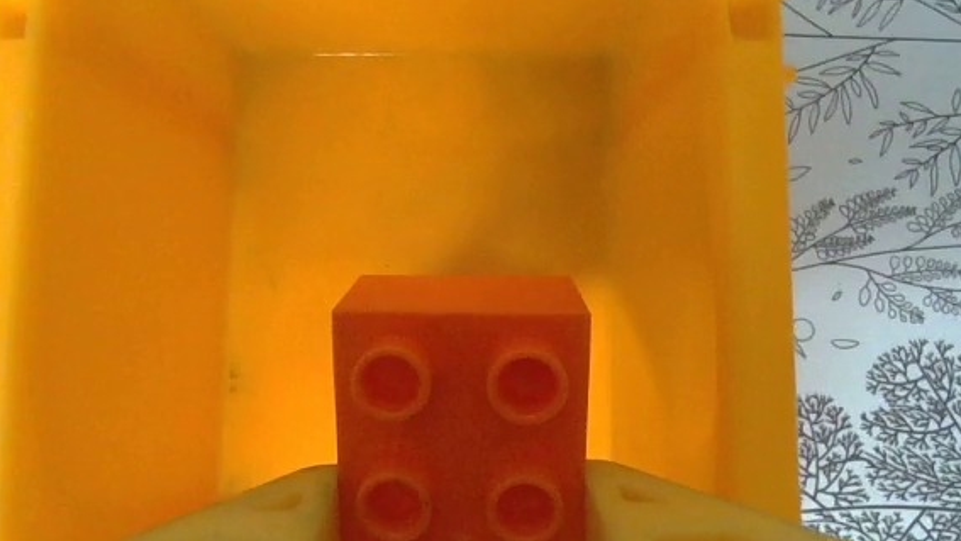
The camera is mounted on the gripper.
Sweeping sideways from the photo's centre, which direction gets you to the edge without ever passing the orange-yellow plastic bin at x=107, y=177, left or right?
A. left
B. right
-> B. right
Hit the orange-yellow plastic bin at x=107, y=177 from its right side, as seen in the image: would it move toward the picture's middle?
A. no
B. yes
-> A. no
